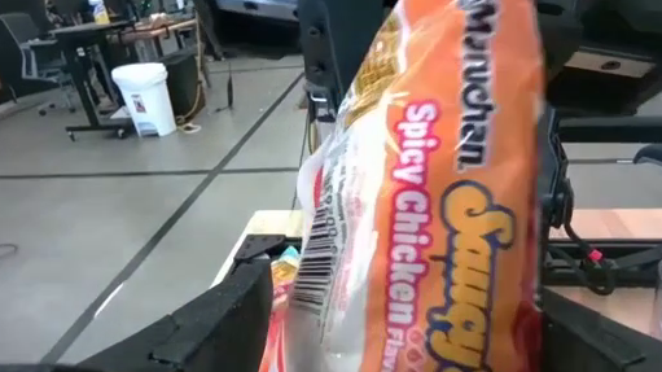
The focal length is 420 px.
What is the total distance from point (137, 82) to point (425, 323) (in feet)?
12.837

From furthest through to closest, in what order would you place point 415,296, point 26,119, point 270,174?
point 26,119 > point 270,174 > point 415,296

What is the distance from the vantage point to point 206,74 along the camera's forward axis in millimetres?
4967

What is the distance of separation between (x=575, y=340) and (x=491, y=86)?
44 millimetres

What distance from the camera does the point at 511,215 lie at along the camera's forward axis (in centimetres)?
6.8

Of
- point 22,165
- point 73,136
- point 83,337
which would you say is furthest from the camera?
point 73,136

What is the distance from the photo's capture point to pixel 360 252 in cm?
7.3

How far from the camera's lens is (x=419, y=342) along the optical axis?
6.6 cm

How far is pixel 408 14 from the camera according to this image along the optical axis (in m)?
0.085

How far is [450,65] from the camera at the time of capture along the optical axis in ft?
0.245

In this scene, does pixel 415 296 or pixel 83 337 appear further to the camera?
pixel 83 337

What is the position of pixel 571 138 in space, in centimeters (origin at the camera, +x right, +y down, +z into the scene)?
(47.9, -9.5, 83.1)

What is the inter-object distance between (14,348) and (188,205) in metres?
1.159

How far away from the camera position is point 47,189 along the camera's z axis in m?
2.995

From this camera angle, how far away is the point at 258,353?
92mm

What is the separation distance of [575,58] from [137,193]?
3.007 m

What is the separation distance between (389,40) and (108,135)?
4.426 meters

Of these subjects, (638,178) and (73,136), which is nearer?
(638,178)

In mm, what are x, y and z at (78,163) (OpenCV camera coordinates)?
(-2041, -177, 3392)

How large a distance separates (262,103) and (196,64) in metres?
0.734

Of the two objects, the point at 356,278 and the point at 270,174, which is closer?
the point at 356,278

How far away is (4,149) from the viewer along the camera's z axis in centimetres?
384.7

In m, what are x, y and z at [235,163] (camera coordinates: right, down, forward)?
(-0.704, -0.160, 3.103)
